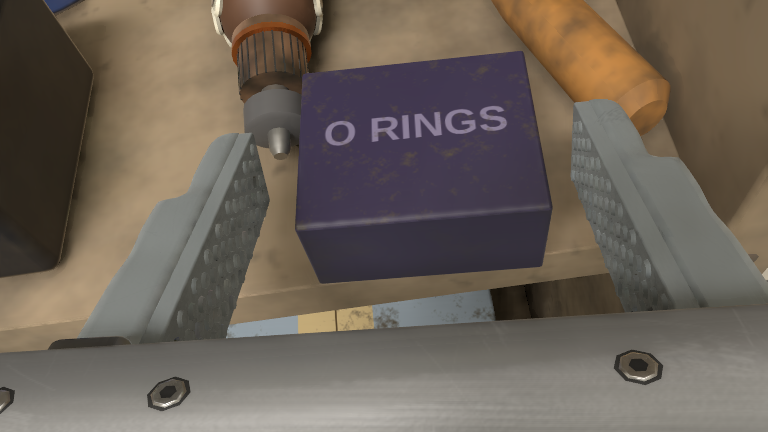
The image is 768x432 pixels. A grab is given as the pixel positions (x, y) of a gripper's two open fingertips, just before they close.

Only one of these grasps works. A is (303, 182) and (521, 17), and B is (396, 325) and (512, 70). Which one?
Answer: B

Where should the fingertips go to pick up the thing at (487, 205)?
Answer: [[278, 195], [573, 172]]

